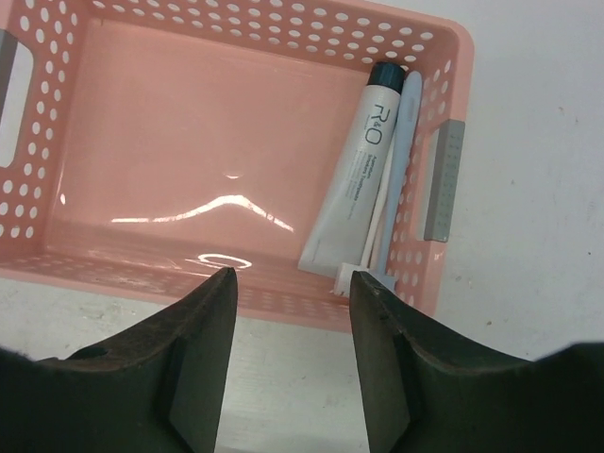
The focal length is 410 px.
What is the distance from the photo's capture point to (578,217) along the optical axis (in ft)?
1.163

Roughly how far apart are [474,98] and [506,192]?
85 millimetres

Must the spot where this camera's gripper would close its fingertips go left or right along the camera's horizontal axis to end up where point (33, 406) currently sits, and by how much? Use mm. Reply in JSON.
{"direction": "left", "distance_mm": 23}

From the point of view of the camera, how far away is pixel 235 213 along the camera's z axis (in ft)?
1.079

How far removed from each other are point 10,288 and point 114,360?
318mm

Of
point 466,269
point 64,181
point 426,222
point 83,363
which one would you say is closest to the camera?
point 83,363

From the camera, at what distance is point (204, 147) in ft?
1.080

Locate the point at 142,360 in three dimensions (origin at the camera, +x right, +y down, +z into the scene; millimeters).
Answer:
(-25, 21, 64)

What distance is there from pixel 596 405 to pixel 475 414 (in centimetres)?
2.2

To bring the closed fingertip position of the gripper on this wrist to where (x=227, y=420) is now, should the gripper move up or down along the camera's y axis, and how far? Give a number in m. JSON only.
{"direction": "down", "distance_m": 0.136}

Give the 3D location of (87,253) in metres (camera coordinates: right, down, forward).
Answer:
(-0.168, 0.021, 0.319)

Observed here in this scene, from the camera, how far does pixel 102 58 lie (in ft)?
1.065

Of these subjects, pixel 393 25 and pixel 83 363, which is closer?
pixel 83 363

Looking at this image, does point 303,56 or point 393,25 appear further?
point 303,56

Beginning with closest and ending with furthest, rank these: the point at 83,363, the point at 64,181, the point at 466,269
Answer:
the point at 83,363, the point at 64,181, the point at 466,269

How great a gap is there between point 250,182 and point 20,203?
16.4 centimetres

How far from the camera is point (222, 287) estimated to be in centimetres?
12.0

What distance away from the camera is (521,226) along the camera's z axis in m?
0.350

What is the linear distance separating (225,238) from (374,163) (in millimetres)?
131

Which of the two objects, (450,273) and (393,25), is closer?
(393,25)

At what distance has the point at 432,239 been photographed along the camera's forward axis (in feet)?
0.845

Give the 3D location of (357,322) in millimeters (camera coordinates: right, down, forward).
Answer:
(17, 30, 128)

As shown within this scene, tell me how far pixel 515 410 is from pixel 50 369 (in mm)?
49

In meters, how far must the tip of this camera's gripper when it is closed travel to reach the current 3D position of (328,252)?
0.177

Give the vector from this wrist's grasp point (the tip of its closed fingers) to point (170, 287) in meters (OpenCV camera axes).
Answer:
(-0.084, 0.023, 0.124)

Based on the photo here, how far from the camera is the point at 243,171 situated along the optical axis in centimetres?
33.1

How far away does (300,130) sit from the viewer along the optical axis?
0.335 meters
